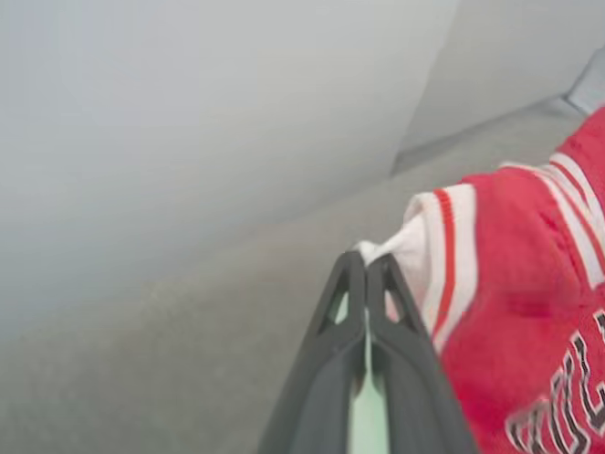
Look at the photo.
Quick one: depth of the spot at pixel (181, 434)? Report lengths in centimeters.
~24.2 centimeters
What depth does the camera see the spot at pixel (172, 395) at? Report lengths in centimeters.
~25.6 centimeters
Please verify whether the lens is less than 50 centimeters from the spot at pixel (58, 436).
Yep
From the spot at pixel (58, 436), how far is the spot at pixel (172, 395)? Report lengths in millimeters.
~52 millimeters
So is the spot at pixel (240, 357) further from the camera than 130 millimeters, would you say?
Yep
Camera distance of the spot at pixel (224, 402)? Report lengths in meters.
~0.256 meters
